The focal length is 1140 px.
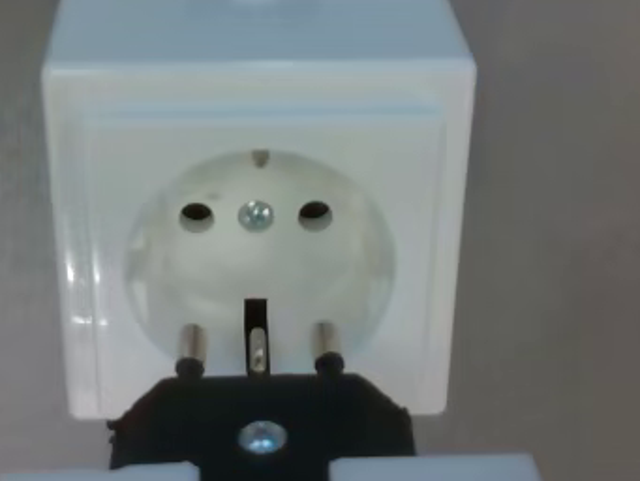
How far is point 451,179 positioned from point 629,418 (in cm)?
10.8

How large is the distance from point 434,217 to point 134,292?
0.045 metres

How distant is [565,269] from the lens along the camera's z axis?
22.8 centimetres

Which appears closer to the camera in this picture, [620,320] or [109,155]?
[109,155]

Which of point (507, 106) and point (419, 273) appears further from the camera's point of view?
point (507, 106)

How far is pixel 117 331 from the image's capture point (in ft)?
0.548

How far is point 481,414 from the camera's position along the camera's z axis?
243 millimetres

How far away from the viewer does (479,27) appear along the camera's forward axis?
20.3 centimetres

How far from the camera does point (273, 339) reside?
184 millimetres

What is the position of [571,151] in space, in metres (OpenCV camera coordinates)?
(0.046, -0.017, 0.216)

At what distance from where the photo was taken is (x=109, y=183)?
0.155 metres

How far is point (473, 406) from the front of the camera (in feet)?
0.795

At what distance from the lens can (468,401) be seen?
0.792 ft

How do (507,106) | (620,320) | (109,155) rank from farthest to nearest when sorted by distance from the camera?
(620,320) → (507,106) → (109,155)

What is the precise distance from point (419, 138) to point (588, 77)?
0.065 meters

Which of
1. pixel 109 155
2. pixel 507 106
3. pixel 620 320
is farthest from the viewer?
pixel 620 320

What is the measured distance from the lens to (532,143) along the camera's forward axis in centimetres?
21.4

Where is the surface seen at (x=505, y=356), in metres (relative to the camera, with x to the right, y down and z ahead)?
(0.038, 0.023, 0.237)

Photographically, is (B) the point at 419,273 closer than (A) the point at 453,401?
Yes

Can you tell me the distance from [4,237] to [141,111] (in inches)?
2.93

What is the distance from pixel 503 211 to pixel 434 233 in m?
0.060

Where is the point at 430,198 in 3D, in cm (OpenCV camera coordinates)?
(1.5, -0.6, 16.1)
